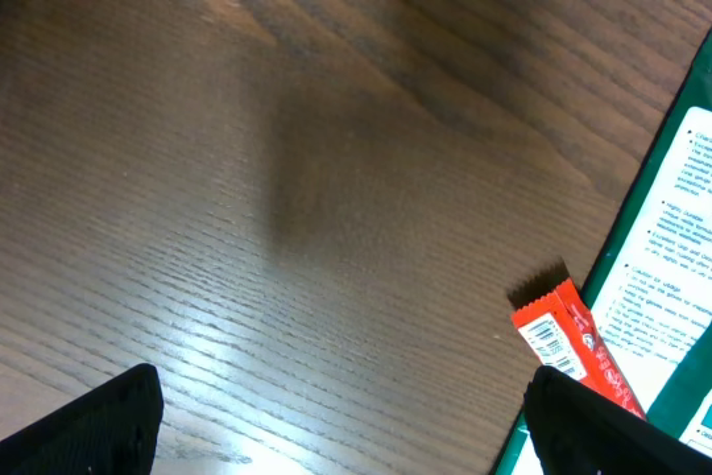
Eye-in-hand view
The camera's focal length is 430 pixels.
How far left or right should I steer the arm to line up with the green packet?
right by 6.0 inches

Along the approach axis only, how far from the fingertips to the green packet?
3.7 inches

